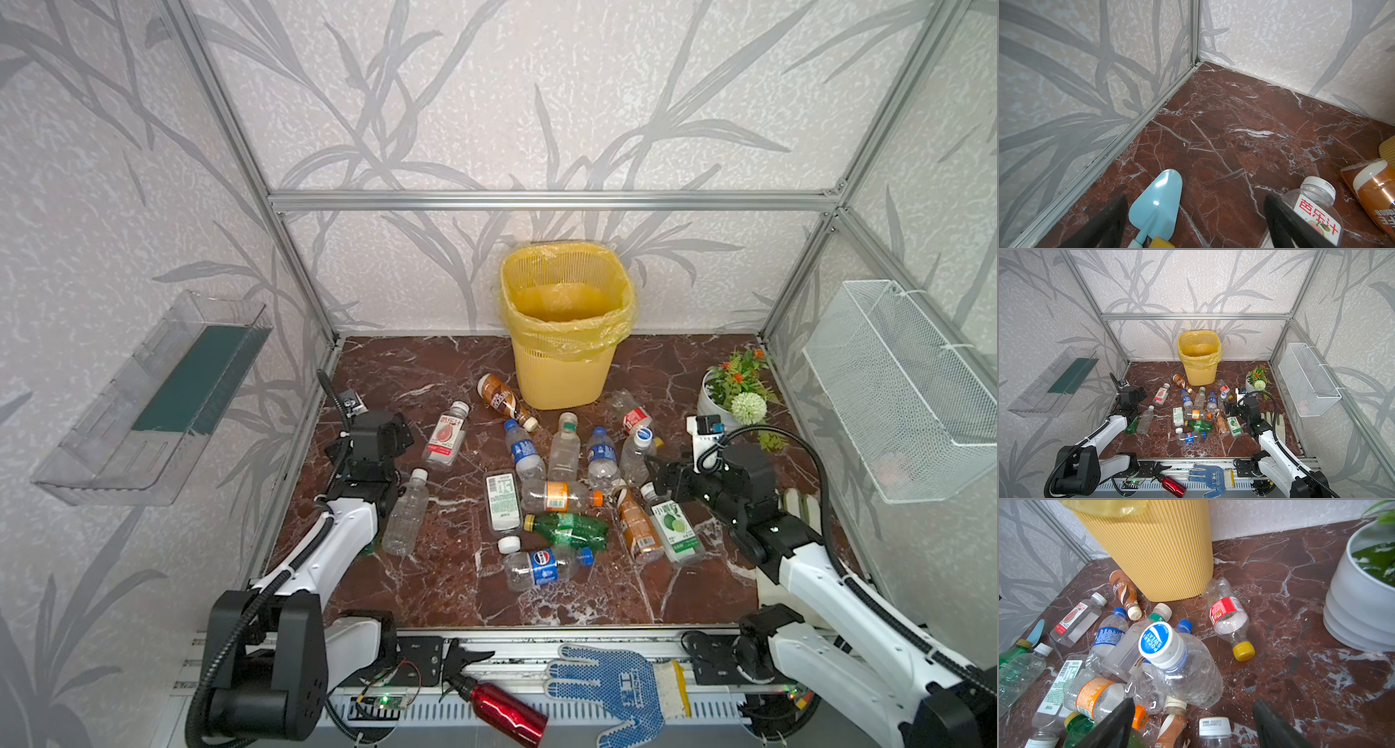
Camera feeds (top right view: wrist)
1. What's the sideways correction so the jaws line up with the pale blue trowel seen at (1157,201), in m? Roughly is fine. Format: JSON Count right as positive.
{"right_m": -0.06}
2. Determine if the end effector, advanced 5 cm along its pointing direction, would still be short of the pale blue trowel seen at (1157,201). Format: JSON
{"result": true}
